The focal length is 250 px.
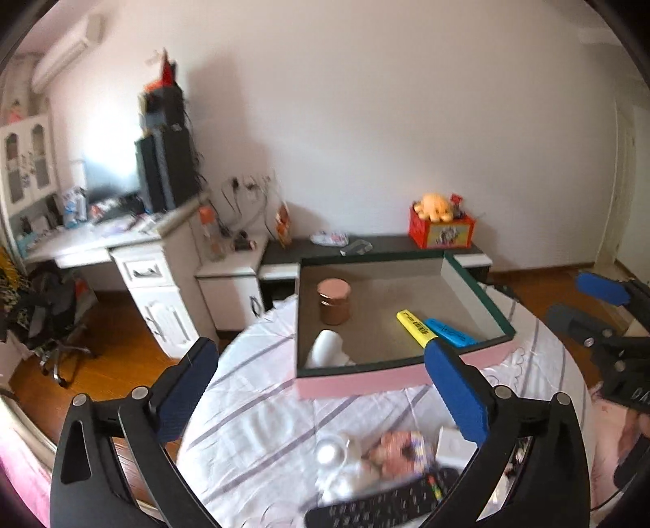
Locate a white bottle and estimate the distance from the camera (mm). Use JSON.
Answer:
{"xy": [327, 348], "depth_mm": 257}

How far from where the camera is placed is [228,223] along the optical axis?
1.284 meters

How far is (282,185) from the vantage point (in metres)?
1.216

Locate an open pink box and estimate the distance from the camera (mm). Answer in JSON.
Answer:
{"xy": [358, 379], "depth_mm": 239}

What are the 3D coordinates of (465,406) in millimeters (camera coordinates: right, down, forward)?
(50, 48, 65)

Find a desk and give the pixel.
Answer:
[101,240]

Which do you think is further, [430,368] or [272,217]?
[272,217]

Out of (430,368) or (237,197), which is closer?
(430,368)

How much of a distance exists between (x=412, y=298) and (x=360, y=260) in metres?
0.110

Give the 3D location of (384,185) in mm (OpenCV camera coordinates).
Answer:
(344, -428, 1226)

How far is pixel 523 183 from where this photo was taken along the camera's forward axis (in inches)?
46.79

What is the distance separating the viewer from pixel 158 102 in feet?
2.383

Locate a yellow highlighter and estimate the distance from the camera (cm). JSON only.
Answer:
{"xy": [414, 327], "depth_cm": 32.0}

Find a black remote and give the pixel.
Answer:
[377,505]

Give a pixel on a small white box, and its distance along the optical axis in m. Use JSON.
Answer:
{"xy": [453, 446], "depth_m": 0.168}

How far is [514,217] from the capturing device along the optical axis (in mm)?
1311

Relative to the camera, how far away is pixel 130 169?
956mm

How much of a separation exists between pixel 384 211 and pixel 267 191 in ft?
2.044

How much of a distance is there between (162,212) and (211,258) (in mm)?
323

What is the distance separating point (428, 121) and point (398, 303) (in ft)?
3.741

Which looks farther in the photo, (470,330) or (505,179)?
(505,179)

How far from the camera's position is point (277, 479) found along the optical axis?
0.557 feet

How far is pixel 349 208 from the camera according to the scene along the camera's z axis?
1288 mm
